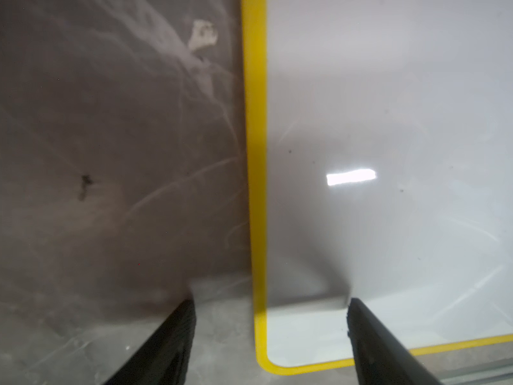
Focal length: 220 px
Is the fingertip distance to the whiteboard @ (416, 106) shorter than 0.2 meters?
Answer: yes
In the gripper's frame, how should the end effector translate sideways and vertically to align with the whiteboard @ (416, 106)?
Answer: 0.044 meters right and 0.079 meters up
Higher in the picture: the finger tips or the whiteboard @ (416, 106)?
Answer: the whiteboard @ (416, 106)
